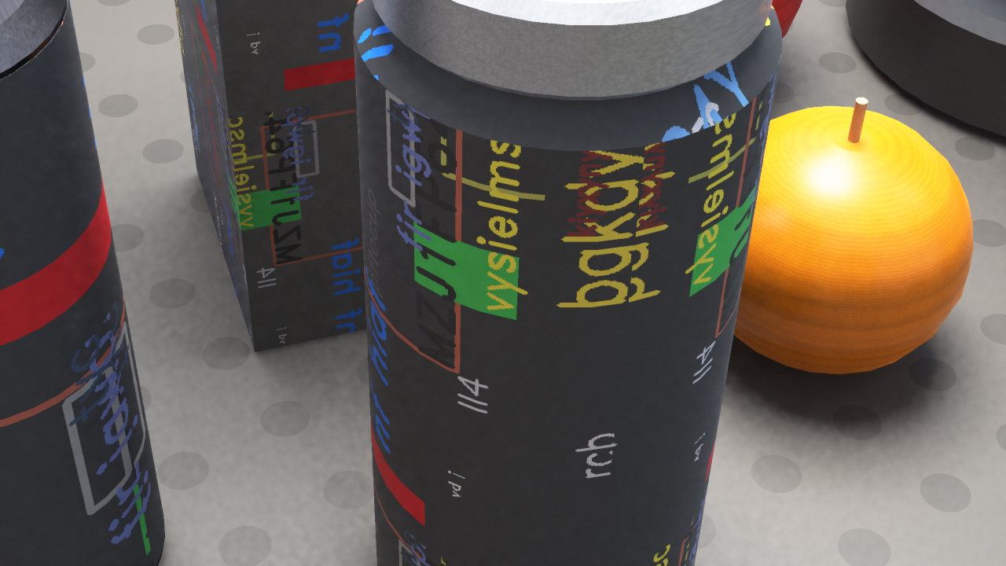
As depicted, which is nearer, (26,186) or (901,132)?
(26,186)

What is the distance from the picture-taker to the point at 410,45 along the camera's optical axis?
0.215m

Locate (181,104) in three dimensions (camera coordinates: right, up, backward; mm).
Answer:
(-89, 49, -438)

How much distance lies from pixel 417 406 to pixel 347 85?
0.094m

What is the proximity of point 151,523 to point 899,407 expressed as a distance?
16.8 centimetres

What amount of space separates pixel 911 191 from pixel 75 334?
0.572ft

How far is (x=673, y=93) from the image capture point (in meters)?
0.213

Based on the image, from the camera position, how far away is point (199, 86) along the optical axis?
1.198ft

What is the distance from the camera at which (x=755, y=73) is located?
22.2cm

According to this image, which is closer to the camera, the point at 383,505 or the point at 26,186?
the point at 26,186

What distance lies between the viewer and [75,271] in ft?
0.832

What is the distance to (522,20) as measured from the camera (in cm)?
20.1

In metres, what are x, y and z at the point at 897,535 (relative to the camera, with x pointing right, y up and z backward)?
(0.083, -0.053, -0.331)

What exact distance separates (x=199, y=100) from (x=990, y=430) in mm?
197

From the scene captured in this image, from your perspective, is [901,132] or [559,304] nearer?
[559,304]

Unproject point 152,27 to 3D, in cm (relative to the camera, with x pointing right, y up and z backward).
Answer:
(-10.3, 7.5, -46.7)

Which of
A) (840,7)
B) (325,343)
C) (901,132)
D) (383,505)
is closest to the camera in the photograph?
(383,505)

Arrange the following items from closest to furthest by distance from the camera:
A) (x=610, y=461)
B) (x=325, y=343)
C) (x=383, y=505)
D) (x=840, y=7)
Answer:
(x=610, y=461), (x=383, y=505), (x=325, y=343), (x=840, y=7)

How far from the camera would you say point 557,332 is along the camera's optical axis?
0.233 metres

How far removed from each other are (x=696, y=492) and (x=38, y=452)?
11.4cm

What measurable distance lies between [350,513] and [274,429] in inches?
1.17

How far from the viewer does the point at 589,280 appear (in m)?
0.226

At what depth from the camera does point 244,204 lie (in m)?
0.337
